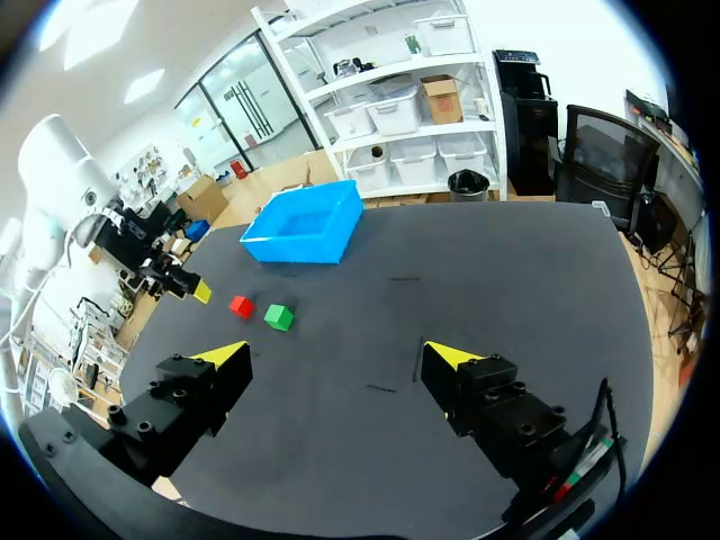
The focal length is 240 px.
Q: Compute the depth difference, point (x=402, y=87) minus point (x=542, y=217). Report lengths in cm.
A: approximately 85.4 centimetres
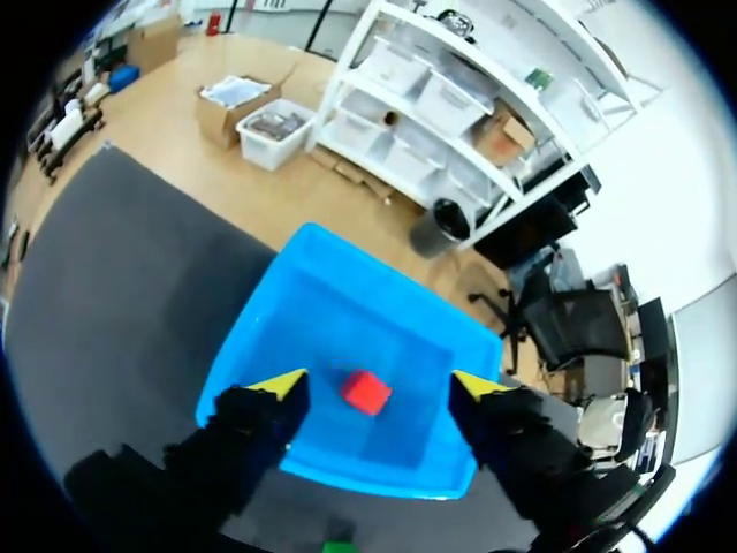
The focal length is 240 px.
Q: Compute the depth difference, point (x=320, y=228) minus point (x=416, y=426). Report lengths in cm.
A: approximately -4.5 centimetres
